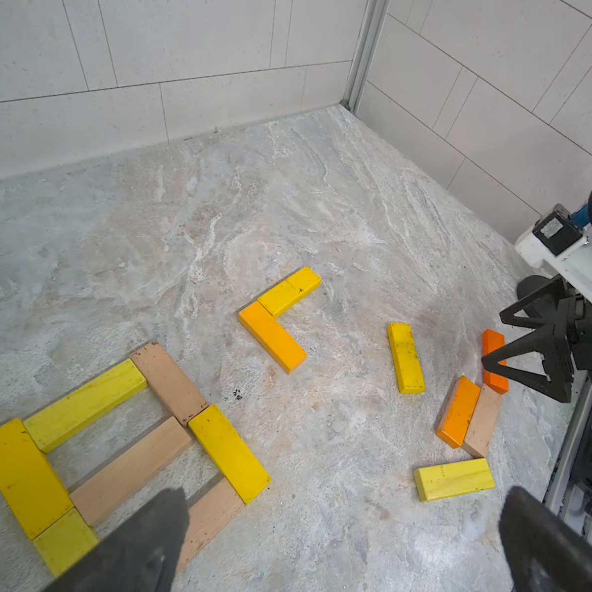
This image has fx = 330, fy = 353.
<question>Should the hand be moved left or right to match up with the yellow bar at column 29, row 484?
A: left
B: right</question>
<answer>A</answer>
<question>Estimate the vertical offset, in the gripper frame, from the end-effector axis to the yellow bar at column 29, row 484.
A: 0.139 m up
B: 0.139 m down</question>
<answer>B</answer>
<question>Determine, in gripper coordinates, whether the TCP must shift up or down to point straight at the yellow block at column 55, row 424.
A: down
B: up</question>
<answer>A</answer>
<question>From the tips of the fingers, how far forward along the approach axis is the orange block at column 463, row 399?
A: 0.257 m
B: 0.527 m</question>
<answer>A</answer>
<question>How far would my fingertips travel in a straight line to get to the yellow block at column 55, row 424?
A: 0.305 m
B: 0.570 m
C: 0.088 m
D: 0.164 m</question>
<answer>A</answer>
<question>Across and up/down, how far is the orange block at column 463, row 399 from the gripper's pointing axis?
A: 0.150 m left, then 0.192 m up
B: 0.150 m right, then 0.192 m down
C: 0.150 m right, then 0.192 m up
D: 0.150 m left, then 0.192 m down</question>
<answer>B</answer>
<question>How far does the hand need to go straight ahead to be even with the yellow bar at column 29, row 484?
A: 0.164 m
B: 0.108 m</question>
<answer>B</answer>
